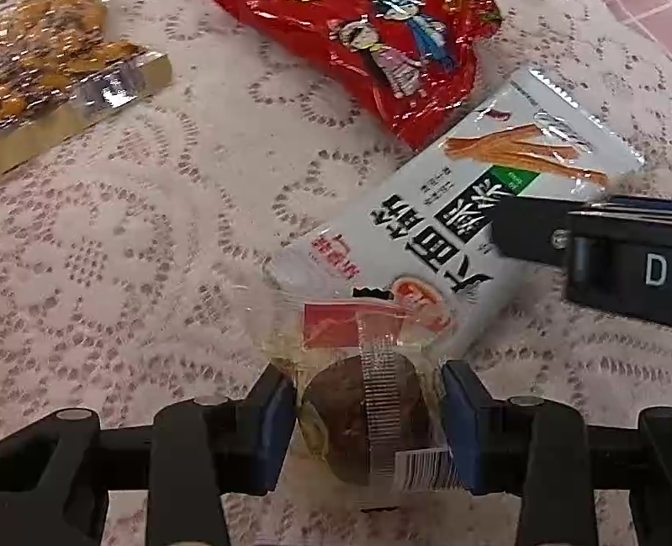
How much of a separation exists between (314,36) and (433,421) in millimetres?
144

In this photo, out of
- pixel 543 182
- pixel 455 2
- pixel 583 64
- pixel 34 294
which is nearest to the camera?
pixel 34 294

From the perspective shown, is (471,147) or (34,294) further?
(471,147)

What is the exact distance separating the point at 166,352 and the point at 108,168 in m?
0.071

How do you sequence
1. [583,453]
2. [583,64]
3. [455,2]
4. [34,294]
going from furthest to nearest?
[583,64] → [455,2] → [34,294] → [583,453]

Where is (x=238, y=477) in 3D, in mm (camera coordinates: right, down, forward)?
(-16, 34, 100)

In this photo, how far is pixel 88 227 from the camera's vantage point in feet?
0.647

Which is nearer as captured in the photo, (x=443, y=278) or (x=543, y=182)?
(x=443, y=278)

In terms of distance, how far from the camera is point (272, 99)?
0.749 feet

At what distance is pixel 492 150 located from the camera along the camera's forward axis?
212 millimetres

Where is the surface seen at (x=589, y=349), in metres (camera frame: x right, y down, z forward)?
(0.082, 0.026, 0.193)

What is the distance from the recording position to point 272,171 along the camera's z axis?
214 mm

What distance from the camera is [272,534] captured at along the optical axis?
16.0cm

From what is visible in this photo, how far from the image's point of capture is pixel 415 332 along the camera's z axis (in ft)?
0.474

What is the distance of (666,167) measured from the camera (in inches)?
9.12

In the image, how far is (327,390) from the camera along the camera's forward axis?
0.444ft

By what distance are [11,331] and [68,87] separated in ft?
0.296

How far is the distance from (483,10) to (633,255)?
151 millimetres

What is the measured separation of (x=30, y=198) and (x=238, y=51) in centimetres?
10.0

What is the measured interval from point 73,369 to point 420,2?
0.180m

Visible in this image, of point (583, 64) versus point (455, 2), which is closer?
point (455, 2)

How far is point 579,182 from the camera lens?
20.8 cm

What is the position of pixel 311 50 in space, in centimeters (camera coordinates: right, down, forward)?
(-0.9, -8.0, 21.9)
